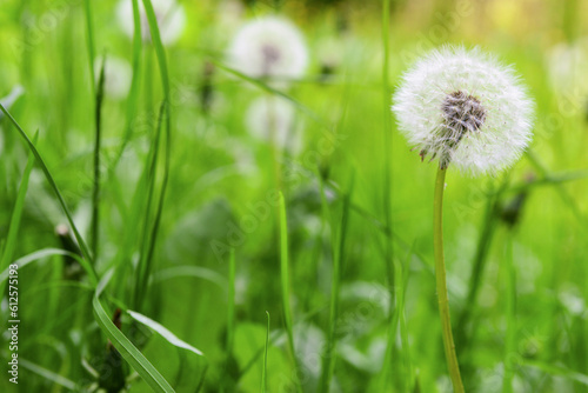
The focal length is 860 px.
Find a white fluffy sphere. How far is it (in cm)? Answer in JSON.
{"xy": [465, 111], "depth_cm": 25.6}
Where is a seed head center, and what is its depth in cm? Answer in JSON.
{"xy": [462, 113], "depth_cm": 25.6}
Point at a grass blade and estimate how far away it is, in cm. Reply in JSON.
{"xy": [98, 160], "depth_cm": 31.1}
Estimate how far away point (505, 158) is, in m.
0.261
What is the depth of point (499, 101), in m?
0.266
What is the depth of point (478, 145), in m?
0.258
